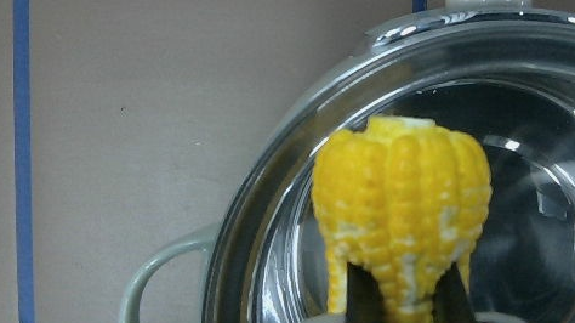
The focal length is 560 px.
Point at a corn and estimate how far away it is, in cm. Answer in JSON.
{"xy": [399, 185], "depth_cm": 13.8}
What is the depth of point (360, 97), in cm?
21.3
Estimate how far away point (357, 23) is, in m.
0.34
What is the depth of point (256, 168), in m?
0.21
